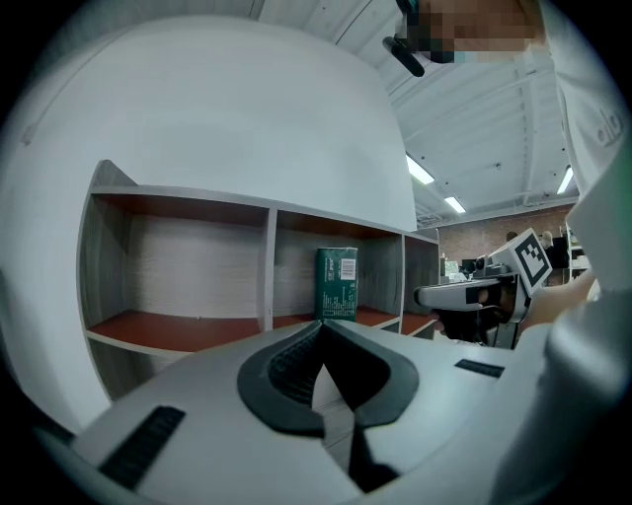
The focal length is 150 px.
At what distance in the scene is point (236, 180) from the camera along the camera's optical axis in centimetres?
31.0

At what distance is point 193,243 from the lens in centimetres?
25.9

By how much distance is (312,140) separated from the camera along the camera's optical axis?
1.337ft

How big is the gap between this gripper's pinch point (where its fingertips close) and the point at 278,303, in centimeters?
25.8

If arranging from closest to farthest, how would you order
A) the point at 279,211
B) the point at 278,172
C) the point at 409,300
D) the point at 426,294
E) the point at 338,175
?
1. the point at 426,294
2. the point at 279,211
3. the point at 278,172
4. the point at 338,175
5. the point at 409,300

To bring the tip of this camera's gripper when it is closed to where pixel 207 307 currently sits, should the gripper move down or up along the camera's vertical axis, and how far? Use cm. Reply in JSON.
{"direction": "down", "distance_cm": 6.6}

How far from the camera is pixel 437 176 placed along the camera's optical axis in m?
2.229

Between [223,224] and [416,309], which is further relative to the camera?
[416,309]

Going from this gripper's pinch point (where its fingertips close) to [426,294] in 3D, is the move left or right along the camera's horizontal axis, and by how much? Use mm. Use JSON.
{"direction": "right", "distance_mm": 136}

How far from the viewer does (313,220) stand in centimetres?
27.0

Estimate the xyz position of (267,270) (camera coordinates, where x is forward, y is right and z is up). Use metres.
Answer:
(0.206, -0.072, -0.028)

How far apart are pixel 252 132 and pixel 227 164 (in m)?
0.123

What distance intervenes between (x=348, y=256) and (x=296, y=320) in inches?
7.13

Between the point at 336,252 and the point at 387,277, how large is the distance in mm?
174

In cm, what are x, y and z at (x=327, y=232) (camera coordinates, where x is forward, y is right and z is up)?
(36.7, 2.5, 4.7)

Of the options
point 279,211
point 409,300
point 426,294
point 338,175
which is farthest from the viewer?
point 409,300

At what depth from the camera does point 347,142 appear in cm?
47.1

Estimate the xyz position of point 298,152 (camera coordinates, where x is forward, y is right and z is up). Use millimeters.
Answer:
(385, -54, 288)

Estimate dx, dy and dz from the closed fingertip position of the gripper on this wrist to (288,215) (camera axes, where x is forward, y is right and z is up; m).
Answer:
(0.139, -0.057, 0.114)

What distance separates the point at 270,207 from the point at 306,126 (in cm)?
38.8

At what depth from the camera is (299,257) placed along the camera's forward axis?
37.0 cm

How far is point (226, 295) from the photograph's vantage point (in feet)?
0.932

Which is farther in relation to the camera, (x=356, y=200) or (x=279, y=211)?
(x=356, y=200)

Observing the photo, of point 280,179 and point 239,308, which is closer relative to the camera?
point 239,308

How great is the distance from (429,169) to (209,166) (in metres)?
3.186

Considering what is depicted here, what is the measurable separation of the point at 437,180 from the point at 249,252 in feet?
11.711

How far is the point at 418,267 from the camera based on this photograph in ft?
1.667
